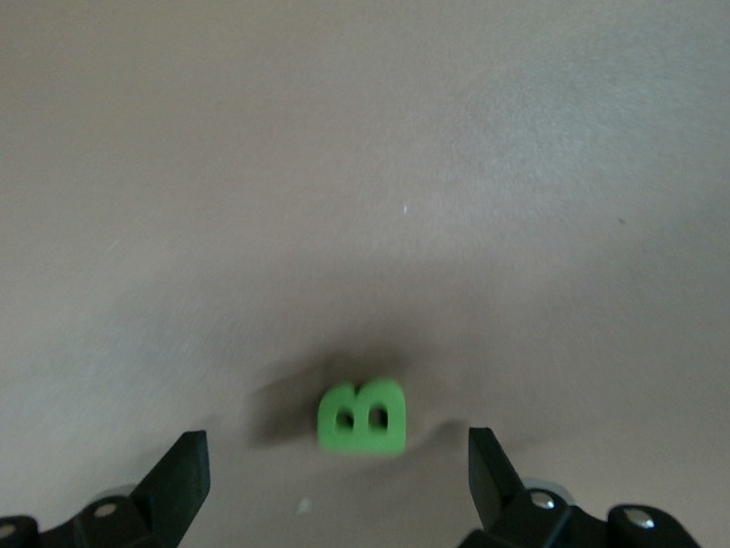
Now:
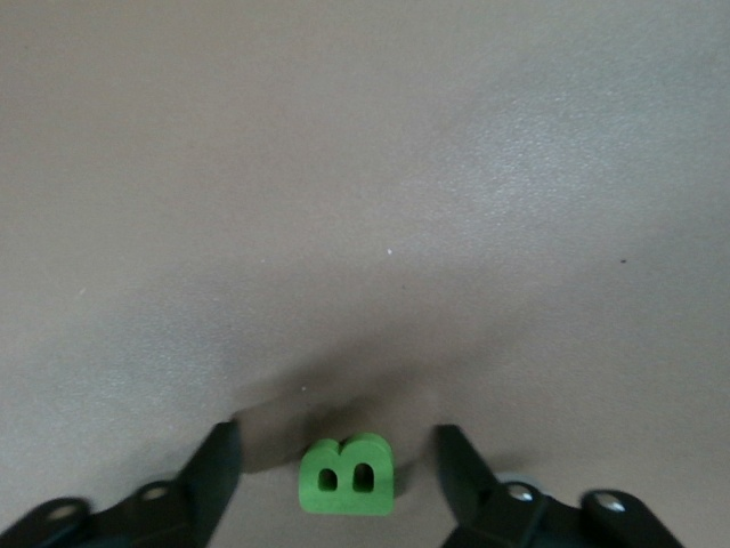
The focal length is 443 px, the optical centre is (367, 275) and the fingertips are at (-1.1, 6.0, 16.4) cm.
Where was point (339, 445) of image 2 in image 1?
[356, 387]
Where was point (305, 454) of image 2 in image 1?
[323, 396]
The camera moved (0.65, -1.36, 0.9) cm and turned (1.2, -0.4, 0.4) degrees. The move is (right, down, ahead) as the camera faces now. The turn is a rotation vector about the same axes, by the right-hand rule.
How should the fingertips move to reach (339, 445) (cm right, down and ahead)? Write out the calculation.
In image 1: (356, 387)
Lens distortion: small
Corrected for the turn = (356, 387) rotated by (-1.2, 0.4, -0.4) degrees = (360, 397)
Disparity in y = 397 - 445 = -48 px
Pixels from centre = 397 - 275 = 122 px
Depth = (focal length * move down - pixels from centre * move ahead) / disparity = (443 * (-1.36) - 122 * 0.9) / (-48) = (-602.48 - 109.8) / (-48) = -712.28 / (-48) = 14.8 cm
Right of the camera = (x - centre x) * depth / focal length = (339 - 367) * 14.8 / 443 = -0.9 cm
Down from the camera = (y - centre y) * depth / focal length = (445 - 275) * 14.8 / 443 = 5.7 cm
Offset = (right, down, depth) - fingertips = (-0.9, 5.7, 14.8) - (-1.1, 6.0, 16.4) = (0.2, -0.3, -1.6) cm
Is that point where the fingertips would close? yes
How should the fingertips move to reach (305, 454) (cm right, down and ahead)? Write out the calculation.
In image 1: (323, 396)
Lens distortion: small
Corrected for the turn = (323, 396) rotated by (-1.2, 0.4, -0.4) degrees = (327, 406)
Disparity in y = 406 - 454 = -48 px
Pixels from centre = 406 - 275 = 131 px
Depth = (focal length * move down - pixels from centre * move ahead) / disparity = (443 * (-1.36) - 131 * 0.9) / (-48) = (-602.48 - 117.9) / (-48) = -720.38 / (-48) = 15.0 cm
Right of the camera = (x - centre x) * depth / focal length = (305 - 367) * 15.0 / 443 = -2.1 cm
Down from the camera = (y - centre y) * depth / focal length = (454 - 275) * 15.0 / 443 = 6.1 cm
Offset = (right, down, depth) - fingertips = (-2.1, 6.1, 15.0) - (-1.1, 6.0, 16.4) = (-1.0, 0.1, -1.4) cm
Is that point where the fingertips would close? yes
